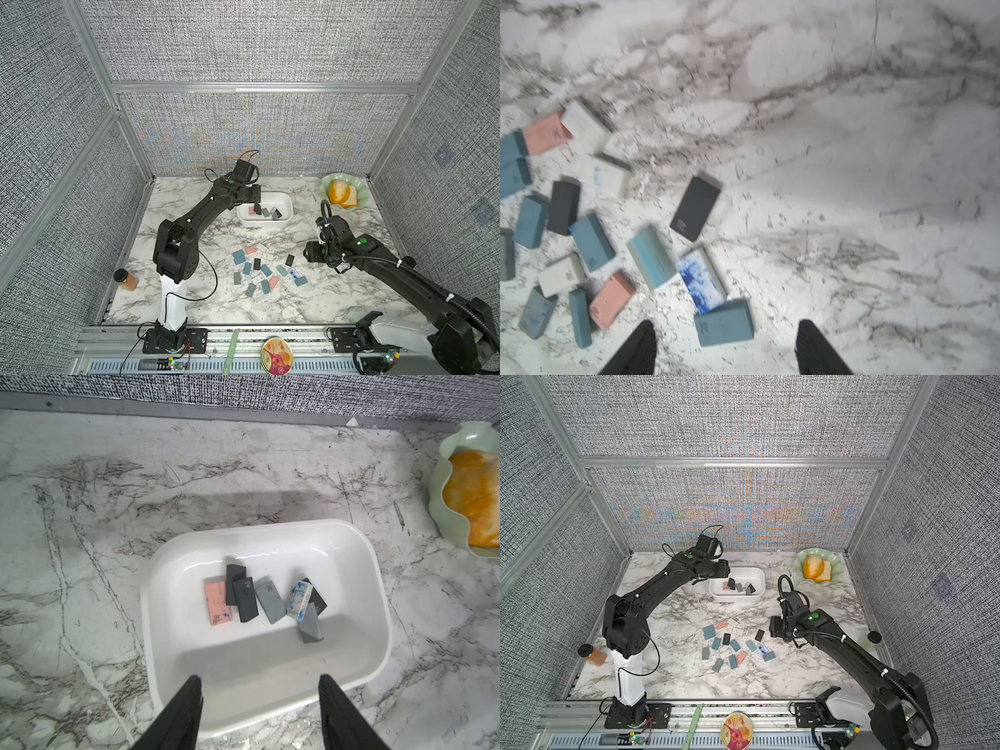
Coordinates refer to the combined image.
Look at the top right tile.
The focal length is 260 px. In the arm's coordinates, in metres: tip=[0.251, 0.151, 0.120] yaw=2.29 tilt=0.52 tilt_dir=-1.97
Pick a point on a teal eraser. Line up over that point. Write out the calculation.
Teal eraser: at (725, 323)
Going straight down, the gripper lands at: (765, 260)
Gap right in the picture ≈ -0.031 m
Gap up in the picture ≈ -0.049 m
Picture right, in the arm's axes = (cos(yaw), sin(yaw)) = (cos(2.29), sin(2.29)) = (-0.659, 0.752)
Picture up, in the arm's axes = (-sin(yaw), cos(yaw)) = (-0.752, -0.659)
Move = gap right * picture right + gap up * picture up = -0.031 * (-0.659, 0.752) + (-0.049) * (-0.752, -0.659) = (0.057, 0.009) m
Goal = tip + move = (0.251, 0.151) + (0.057, 0.009) = (0.308, 0.160) m
Length of the move = sqrt(0.057^2 + 0.009^2) = 0.058 m
Lined up before the move (within 0.02 m)? 0.058 >= 0.02, so no
